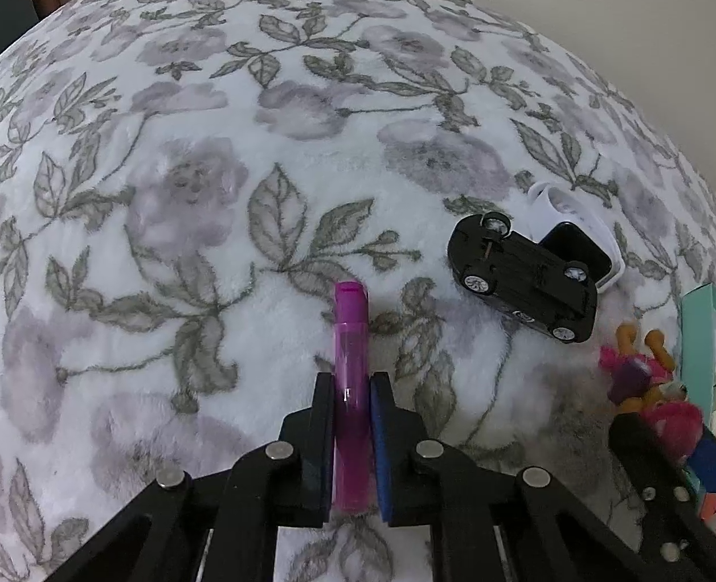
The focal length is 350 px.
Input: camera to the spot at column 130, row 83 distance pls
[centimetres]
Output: 17.1 centimetres.
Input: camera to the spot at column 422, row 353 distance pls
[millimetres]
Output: 138 millimetres.
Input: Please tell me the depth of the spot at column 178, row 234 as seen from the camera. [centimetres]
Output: 13.9 centimetres.
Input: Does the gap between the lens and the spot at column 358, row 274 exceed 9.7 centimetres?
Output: Yes.
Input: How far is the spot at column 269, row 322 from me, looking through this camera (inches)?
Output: 5.2 inches.
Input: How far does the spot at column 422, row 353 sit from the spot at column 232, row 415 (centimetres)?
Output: 7.8 centimetres.
